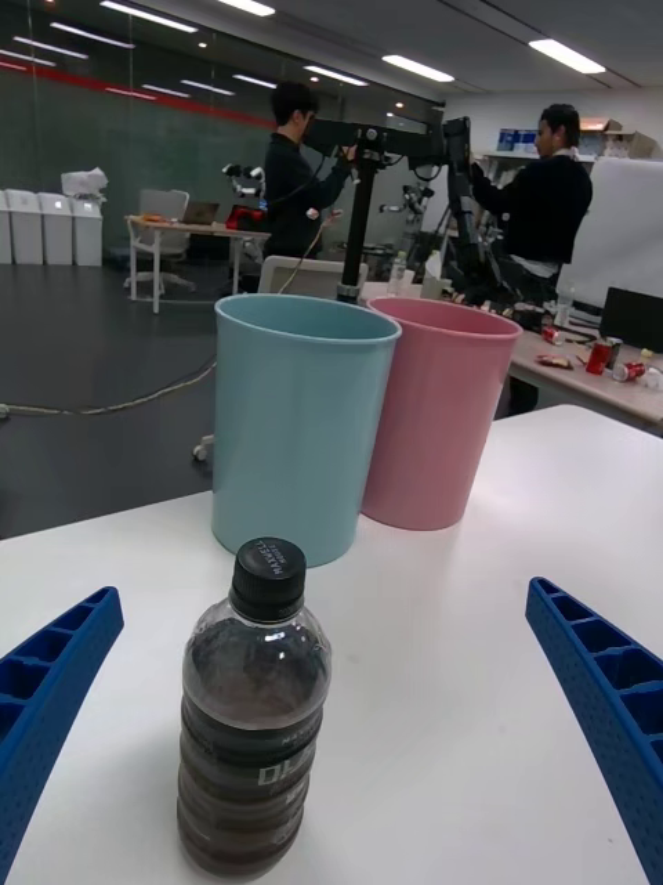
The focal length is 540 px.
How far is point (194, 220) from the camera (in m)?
4.809
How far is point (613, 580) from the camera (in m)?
0.553
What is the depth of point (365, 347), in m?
0.425
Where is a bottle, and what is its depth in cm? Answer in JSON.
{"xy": [254, 712], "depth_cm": 22.3}
